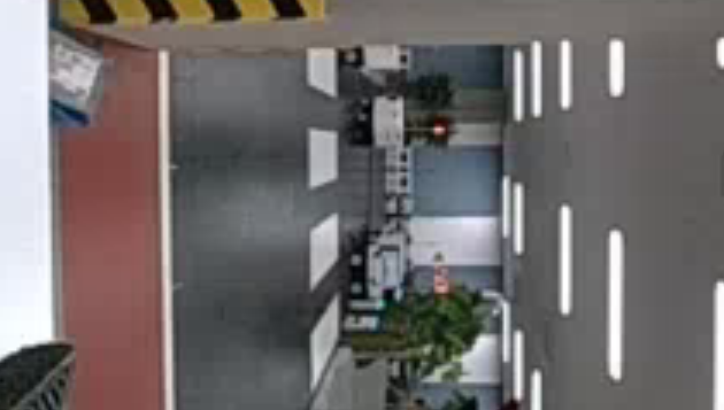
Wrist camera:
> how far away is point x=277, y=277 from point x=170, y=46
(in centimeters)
291.8
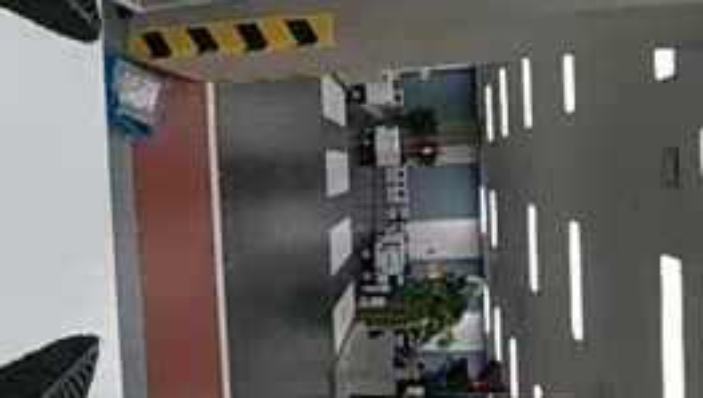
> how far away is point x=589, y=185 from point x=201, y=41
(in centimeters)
457.9
